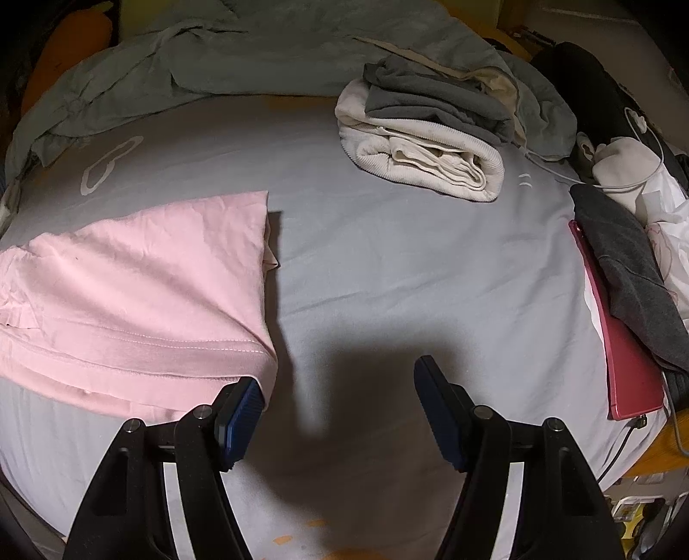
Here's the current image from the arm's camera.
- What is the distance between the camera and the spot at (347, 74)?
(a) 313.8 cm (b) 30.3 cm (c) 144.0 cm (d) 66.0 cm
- (b)
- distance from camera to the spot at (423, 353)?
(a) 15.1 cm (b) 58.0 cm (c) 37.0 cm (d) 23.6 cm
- (a)
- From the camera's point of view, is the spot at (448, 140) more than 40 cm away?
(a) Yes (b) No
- (b)
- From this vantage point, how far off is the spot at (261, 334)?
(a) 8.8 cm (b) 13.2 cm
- (b)
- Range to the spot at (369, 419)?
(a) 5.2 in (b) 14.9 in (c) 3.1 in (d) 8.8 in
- (a)
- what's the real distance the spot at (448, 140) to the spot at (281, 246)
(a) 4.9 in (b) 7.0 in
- (b)
